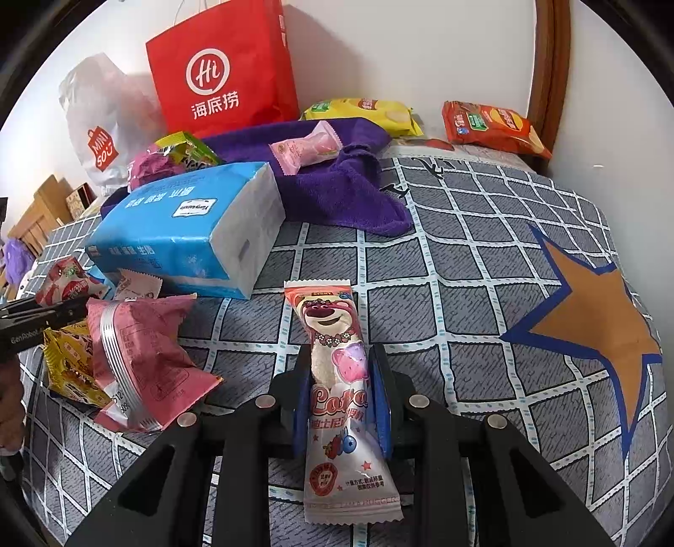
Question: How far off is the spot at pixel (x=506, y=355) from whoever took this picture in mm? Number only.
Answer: 114

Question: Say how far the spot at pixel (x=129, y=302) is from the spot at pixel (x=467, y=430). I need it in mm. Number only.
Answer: 153

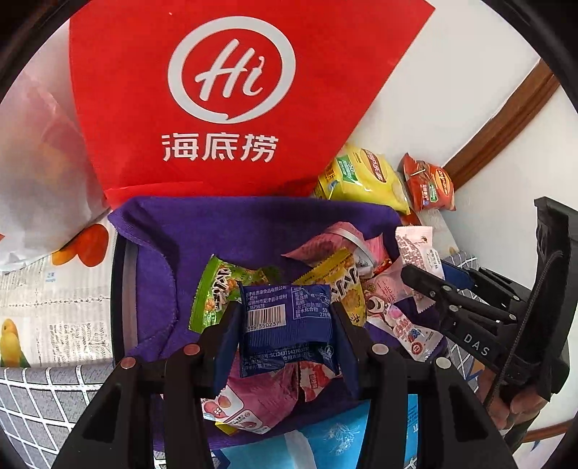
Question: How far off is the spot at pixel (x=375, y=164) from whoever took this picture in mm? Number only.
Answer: 313

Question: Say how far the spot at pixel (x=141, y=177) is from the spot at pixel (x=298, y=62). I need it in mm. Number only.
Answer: 155

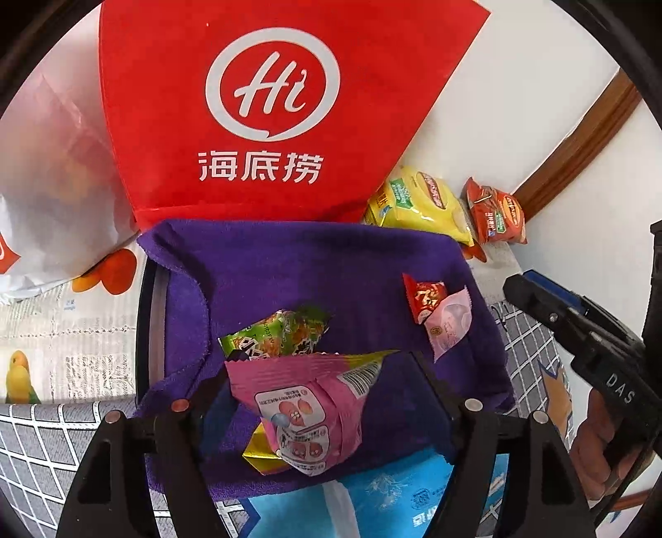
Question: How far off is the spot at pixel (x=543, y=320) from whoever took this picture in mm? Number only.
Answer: 103

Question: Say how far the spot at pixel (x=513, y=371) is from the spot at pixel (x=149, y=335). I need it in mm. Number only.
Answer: 412

